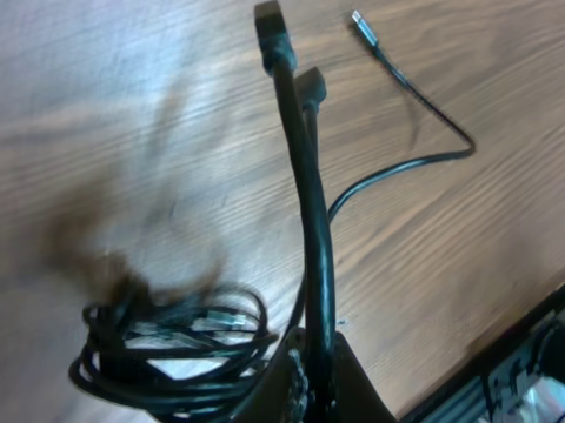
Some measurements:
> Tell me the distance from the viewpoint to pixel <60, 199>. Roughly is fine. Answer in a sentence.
That's 231 mm.
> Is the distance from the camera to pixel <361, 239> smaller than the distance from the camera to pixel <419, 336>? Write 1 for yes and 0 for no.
1
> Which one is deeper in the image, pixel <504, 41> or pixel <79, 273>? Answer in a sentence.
Pixel <504, 41> is the farther one.
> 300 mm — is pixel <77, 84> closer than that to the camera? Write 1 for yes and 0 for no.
1
